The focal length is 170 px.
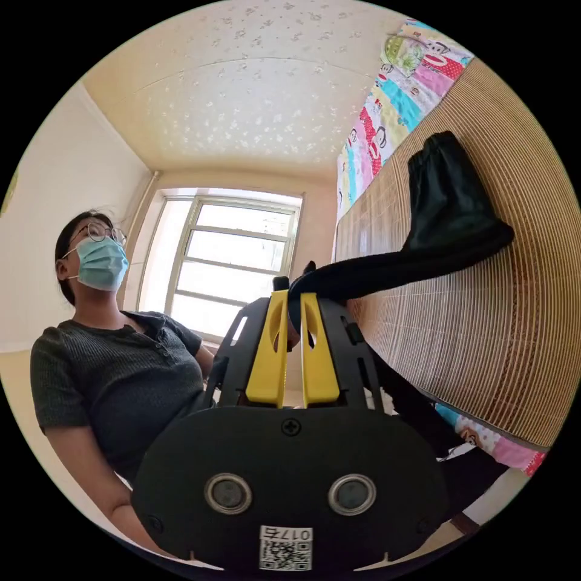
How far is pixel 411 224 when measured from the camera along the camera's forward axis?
0.386 meters

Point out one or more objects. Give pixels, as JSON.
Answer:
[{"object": "bamboo mat", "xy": [484, 339]}]

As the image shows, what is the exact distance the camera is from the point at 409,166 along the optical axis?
353 millimetres
